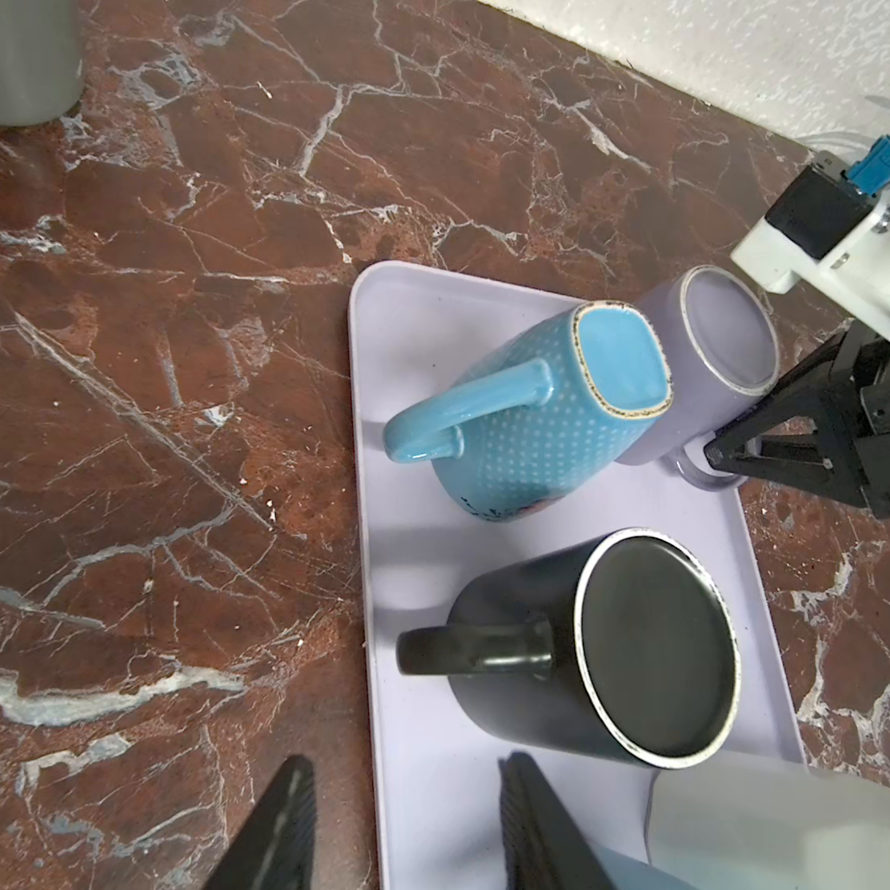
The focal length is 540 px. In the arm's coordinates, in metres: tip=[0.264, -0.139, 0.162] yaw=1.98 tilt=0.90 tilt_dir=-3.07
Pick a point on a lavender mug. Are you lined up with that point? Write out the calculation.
Lavender mug: at (724, 345)
Where the gripper would land if lowered vertically: (259, 737)
Gap right in the image: about 0.212 m
Gap up in the image: about 0.178 m
Image right, in the arm's axes = (cos(yaw), sin(yaw)) = (cos(1.98), sin(1.98)) = (-0.398, 0.917)
Image up, in the arm's axes = (-sin(yaw), cos(yaw)) = (-0.917, -0.398)
Move = gap right * image right + gap up * image up = 0.212 * (-0.398, 0.917) + 0.178 * (-0.917, -0.398) = (-0.248, 0.124) m
Target = tip + move = (0.264, -0.139) + (-0.248, 0.124) = (0.016, -0.015) m
Distance to move = sqrt((-0.248)^2 + 0.124^2) = 0.277 m
Lined up (within 0.02 m)? 0.277 >= 0.02, so no
